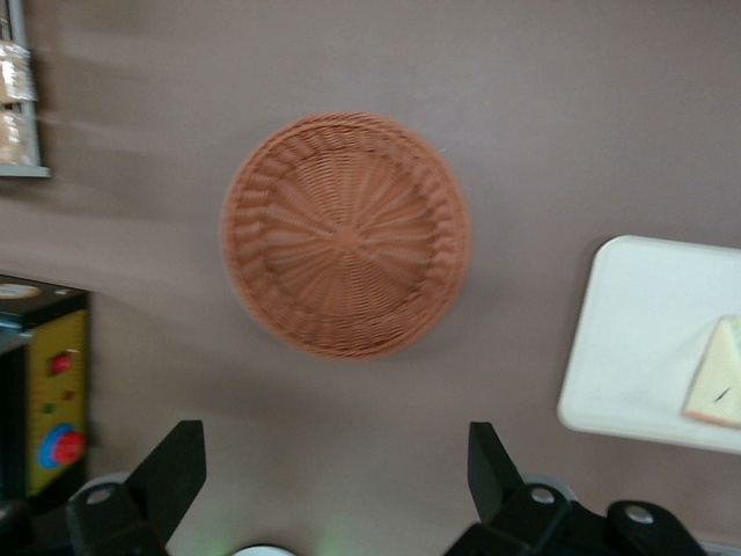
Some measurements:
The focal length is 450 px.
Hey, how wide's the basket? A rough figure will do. About 29 cm.
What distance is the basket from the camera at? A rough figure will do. About 56 cm.
